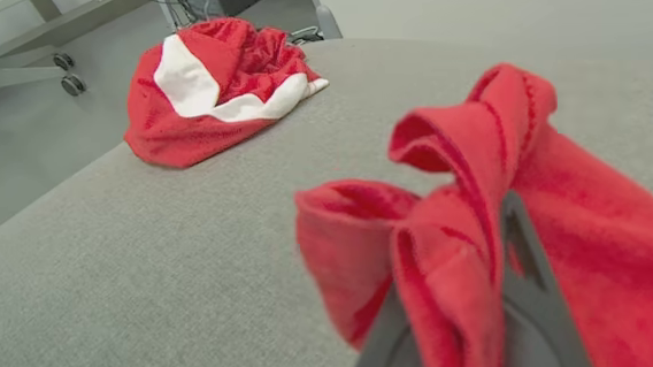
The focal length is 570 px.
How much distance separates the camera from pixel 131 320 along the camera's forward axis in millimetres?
319

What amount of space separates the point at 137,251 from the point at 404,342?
12.78 inches

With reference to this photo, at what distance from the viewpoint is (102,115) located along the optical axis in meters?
1.96

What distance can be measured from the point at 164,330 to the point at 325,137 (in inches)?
6.25

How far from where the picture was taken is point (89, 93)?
86.97 inches

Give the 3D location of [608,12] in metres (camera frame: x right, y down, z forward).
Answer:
(0.334, -0.209, 0.614)

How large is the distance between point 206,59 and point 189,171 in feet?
0.34

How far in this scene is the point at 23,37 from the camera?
2.98m

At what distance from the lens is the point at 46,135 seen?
2.01 meters

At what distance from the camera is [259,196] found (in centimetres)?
36.2

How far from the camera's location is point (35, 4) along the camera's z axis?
9.767ft

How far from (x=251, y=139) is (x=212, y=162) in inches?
1.24

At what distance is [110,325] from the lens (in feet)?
1.06

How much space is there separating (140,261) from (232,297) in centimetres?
9.2

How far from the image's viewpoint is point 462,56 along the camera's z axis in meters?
0.44

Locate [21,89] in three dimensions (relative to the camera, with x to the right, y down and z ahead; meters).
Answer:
(-1.212, -0.388, 2.654)

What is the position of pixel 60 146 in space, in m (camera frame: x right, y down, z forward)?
(-0.747, -0.108, 1.863)
